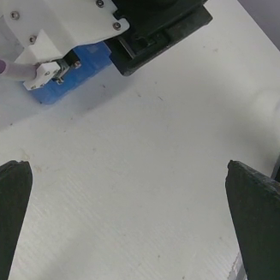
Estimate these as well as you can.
side-to-side offset of the glossy white mount @ column 66, row 5 from fingertips
Answer:
Left 40 mm
If the end effector travels 47 mm straight along where it's pointed, does it stop short of the glossy white mount @ column 66, row 5? Write 1 for yes and 0 for no.
Answer:
1
